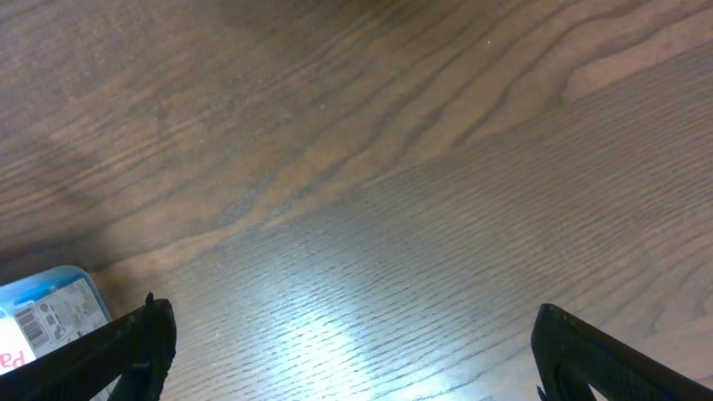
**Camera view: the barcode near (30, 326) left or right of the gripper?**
left

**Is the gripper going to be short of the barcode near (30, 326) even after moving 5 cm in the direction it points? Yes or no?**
Yes

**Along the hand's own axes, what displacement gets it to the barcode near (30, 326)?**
Left: 18.8 cm, down: 8.3 cm, forward: 8.5 cm

